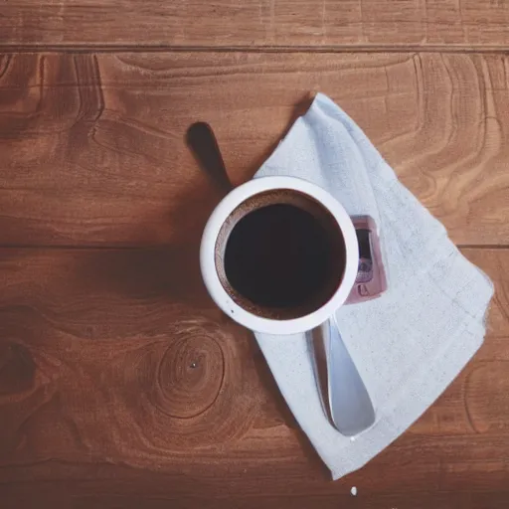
[request] how wide would u say the coffee in mug near [279, 254] is
a) 0.419 meters b) 0.089 meters c) 0.193 meters
[reply] b) 0.089 meters
[request] how wide would u say the white ceramic mug near [244, 312] is
a) 0.161 meters b) 0.049 meters c) 0.088 meters
[reply] c) 0.088 meters
[request] how wide would u say the white cloth napkin is
a) 0.082 meters b) 0.154 meters c) 0.289 meters d) 0.542 meters
[reply] b) 0.154 meters
[request] how wide would u say the black coffee near [284, 259] is
a) 0.070 meters b) 0.185 meters c) 0.301 meters d) 0.114 meters
[reply] a) 0.070 meters
[request] Could you tell me how far apart the white cloth napkin near [390, 323] and the white ceramic mug near [244, 312] really are?
a) 0.065 meters b) 0.092 meters c) 0.129 meters
[reply] c) 0.129 meters
